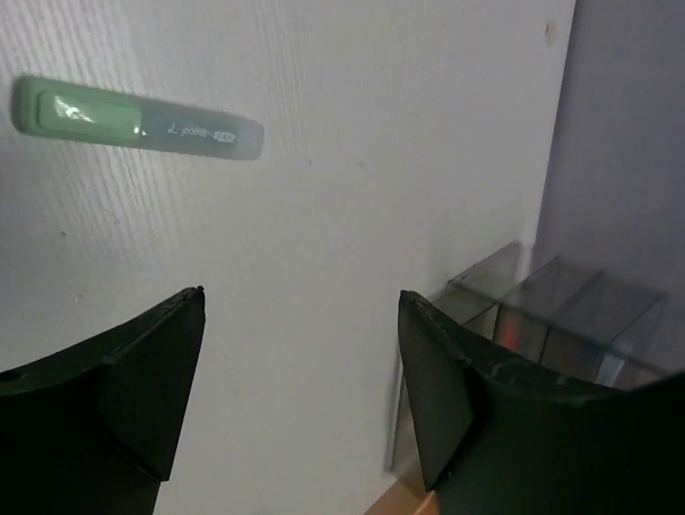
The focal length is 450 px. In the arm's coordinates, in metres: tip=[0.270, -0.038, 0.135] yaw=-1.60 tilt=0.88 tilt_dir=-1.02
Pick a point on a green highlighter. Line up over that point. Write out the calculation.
Green highlighter: pixel (60, 110)
Going straight down, the gripper lands at: (135, 207)
Error right in the picture ≈ -0.029 m
Error up in the picture ≈ 0.053 m
Picture right, in the arm's axes = (cos(yaw), sin(yaw)) = (cos(-1.60), sin(-1.60)) = (-0.029, -1.000)
Picture up, in the arm's axes = (-sin(yaw), cos(yaw)) = (1.000, -0.029)
Move = error right * picture right + error up * picture up = -0.029 * (-0.029, -1.000) + 0.053 * (1.000, -0.029) = (0.054, 0.027) m
New position = tip + move = (0.270, -0.038) + (0.054, 0.027) = (0.324, -0.011) m
Distance to move = sqrt(0.054^2 + 0.027^2) = 0.060 m
Lined up before the move (within 0.02 m)? 0.060 >= 0.02, so no
